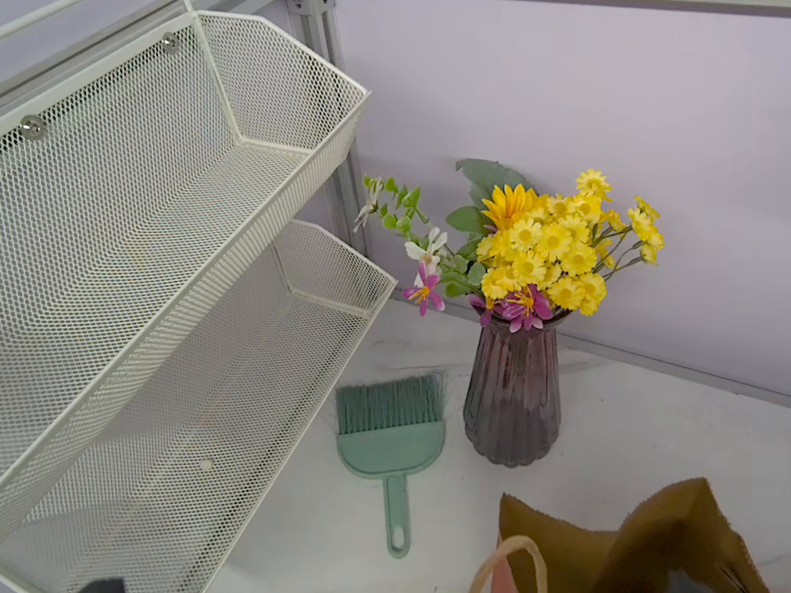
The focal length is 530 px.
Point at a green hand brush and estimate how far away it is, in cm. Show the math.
Position in the image: (392, 432)
Edge pixels: (388, 383), (397, 558)
Apparent size = √((397 - 388)² + (558 - 383)²) = 175 px
Real size ≈ 18.7 cm
Distance from the camera = focal length · real size / apparent size = 530 · 18.7 / 175 = 56.6 cm
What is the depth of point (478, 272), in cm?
41.4
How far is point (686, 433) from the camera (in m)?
0.57
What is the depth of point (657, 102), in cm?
46.1
